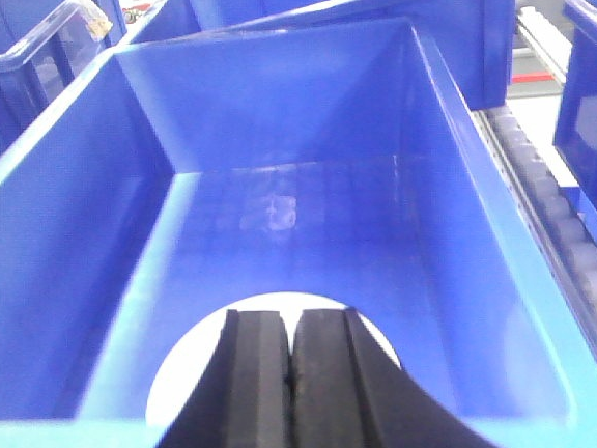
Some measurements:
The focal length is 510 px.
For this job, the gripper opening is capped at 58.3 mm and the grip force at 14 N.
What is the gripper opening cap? The gripper opening is capped at 58.3 mm.
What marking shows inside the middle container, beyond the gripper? There is a small, pale, blurry patch.
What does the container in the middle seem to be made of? It seems to be made of plastic.
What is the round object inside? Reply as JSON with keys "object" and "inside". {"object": "white plate", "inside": "blue bin"}
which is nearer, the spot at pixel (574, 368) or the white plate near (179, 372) the spot at pixel (574, 368)
